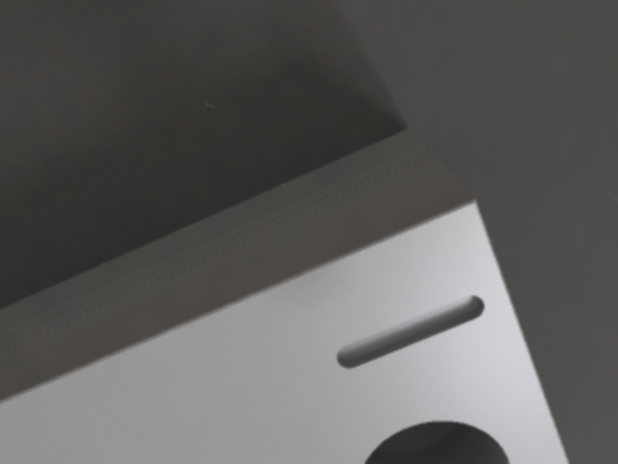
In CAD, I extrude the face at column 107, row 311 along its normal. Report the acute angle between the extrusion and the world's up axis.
90°.

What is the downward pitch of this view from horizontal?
69°.

